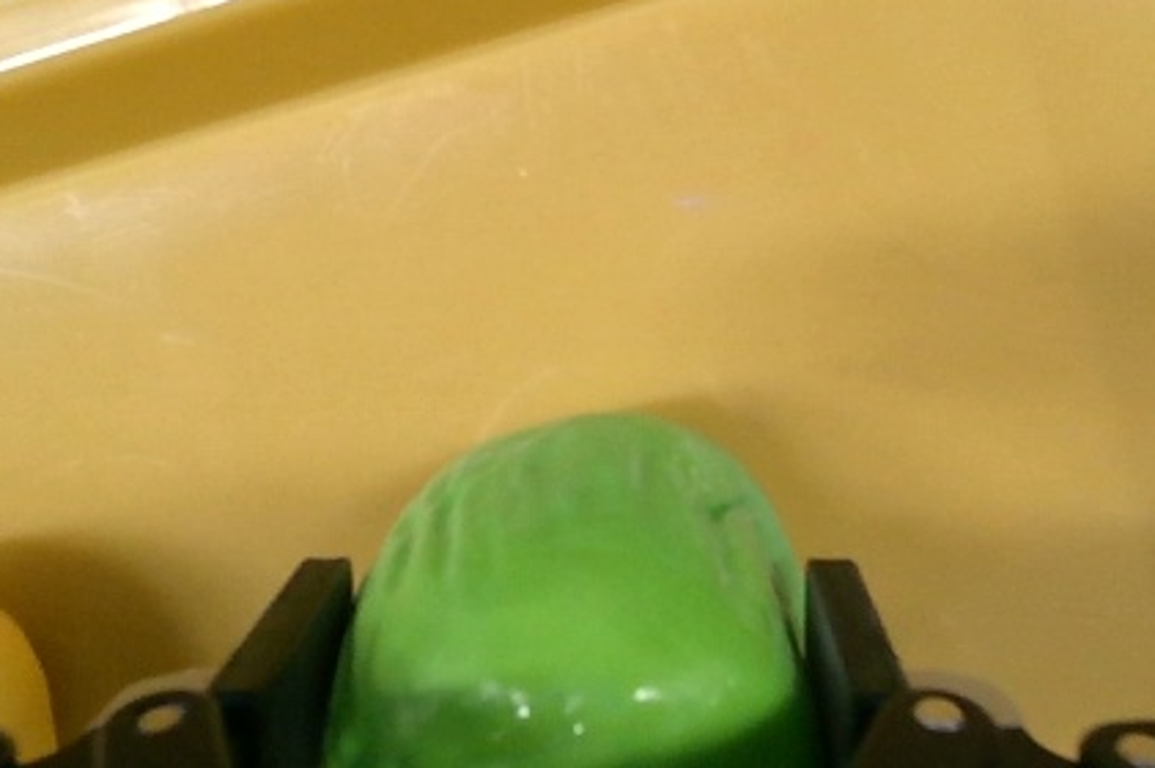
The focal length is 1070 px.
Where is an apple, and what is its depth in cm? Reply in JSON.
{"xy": [569, 659], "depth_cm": 11.4}
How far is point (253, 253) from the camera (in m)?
0.19
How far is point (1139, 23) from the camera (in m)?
0.17
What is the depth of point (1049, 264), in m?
0.18
